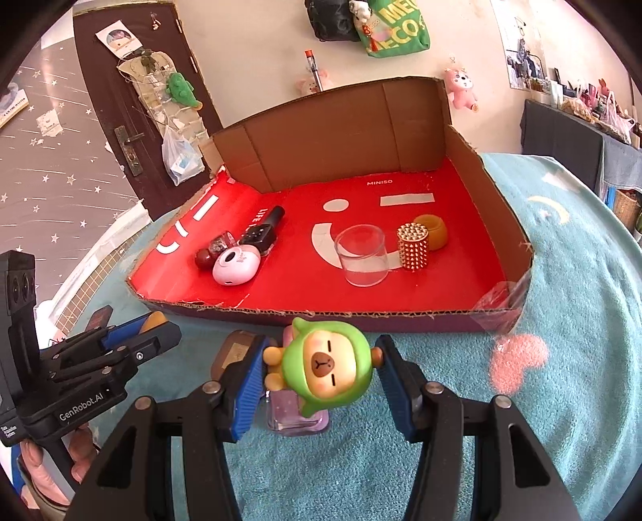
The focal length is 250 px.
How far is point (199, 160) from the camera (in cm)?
101.6
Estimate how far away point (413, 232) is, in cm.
18.0
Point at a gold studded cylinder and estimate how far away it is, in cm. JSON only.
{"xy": [413, 234], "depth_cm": 17.8}
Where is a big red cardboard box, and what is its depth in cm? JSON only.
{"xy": [331, 156], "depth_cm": 32.8}
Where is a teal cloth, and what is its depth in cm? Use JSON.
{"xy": [355, 471], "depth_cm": 10.5}
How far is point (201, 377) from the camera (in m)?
0.179
